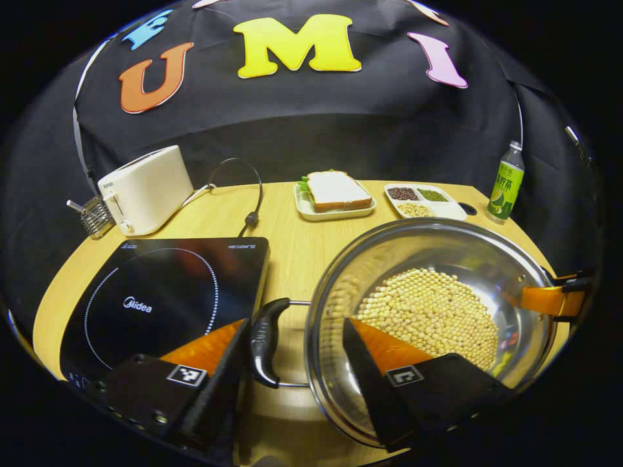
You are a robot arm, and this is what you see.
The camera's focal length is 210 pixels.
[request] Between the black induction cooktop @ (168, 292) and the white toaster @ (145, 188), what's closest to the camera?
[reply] the black induction cooktop
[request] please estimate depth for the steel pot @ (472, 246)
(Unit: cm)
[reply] Around 17.9 cm.
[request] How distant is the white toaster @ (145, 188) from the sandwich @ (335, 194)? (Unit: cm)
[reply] 35.4 cm or so.
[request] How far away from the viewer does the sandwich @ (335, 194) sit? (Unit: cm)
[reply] 33.9 cm, roughly.
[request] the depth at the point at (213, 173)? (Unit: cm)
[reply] Its depth is about 52.5 cm.
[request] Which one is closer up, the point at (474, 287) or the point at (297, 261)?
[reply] Should be the point at (474, 287).
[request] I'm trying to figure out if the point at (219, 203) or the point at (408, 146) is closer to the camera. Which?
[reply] It's the point at (219, 203).
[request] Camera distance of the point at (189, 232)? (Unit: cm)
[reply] Somewhere near 32.7 cm.
